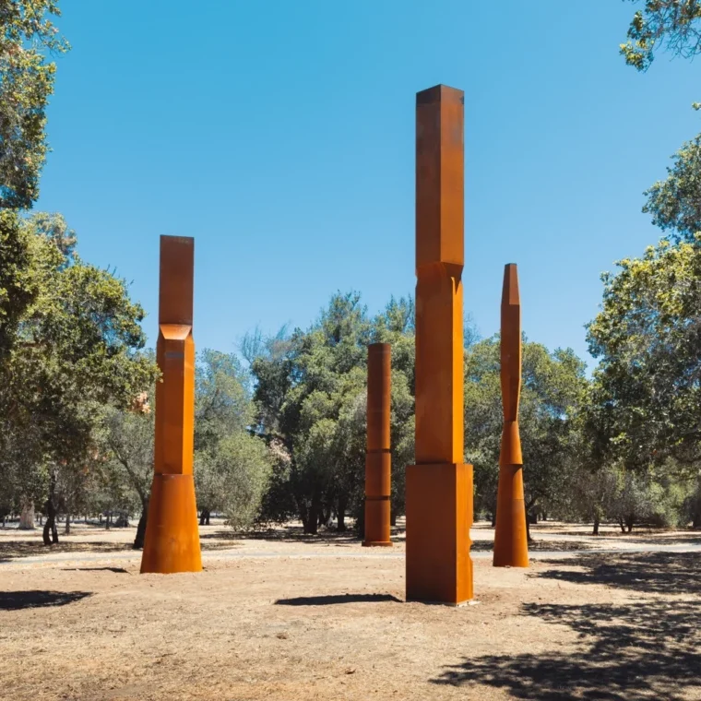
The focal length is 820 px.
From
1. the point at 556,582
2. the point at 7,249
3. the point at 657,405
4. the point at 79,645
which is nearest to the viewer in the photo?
the point at 79,645

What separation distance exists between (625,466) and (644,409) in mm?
2907

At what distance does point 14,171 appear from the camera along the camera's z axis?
39.2 ft

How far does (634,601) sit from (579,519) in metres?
50.4

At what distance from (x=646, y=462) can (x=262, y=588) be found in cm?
1289

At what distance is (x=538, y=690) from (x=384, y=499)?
21.1 metres

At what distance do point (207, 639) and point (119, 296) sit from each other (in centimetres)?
945

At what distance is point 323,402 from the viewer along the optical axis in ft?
131

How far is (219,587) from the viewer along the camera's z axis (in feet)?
47.0

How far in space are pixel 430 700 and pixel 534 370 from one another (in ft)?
99.6

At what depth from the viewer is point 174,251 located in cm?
1781

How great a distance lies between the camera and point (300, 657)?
25.6 ft

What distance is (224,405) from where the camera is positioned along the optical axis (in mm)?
49594

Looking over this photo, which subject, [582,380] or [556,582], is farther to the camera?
[582,380]

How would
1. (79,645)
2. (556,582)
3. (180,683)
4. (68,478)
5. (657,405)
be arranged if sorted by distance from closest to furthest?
(180,683) < (79,645) < (556,582) < (657,405) < (68,478)

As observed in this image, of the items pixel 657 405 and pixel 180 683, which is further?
pixel 657 405

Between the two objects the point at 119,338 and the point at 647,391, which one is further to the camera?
the point at 647,391

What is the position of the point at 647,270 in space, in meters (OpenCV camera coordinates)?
(6.60, -1.78, 18.33)

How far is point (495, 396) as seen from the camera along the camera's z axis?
34562mm

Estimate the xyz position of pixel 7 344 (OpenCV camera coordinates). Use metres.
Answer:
(-4.96, -0.09, 11.92)

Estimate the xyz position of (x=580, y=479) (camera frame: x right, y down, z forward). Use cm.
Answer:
(1031, 577, 3688)

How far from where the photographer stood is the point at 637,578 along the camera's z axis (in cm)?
1622

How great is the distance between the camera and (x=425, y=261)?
1245 cm
